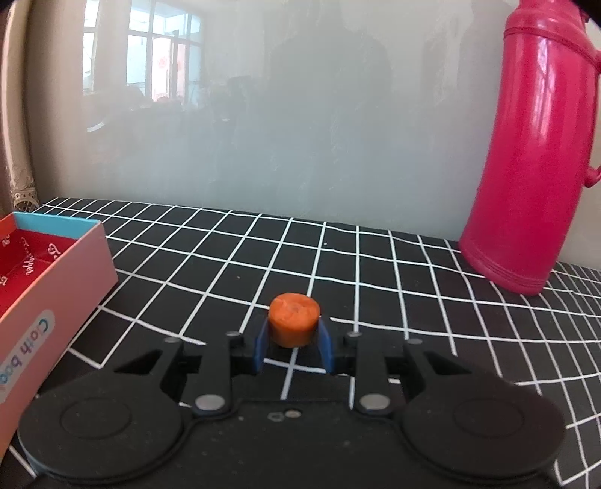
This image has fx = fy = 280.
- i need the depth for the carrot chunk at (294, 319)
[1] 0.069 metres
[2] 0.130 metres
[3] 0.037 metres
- [2]
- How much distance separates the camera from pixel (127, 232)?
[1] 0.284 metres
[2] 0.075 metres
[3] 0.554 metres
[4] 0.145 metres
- [1]
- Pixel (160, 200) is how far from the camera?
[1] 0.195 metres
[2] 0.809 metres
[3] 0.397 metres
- [3]
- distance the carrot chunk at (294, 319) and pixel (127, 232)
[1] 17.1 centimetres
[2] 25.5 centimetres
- [2]
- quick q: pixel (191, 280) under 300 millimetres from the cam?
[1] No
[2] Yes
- [2]
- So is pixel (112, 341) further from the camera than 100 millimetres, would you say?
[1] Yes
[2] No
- [1]
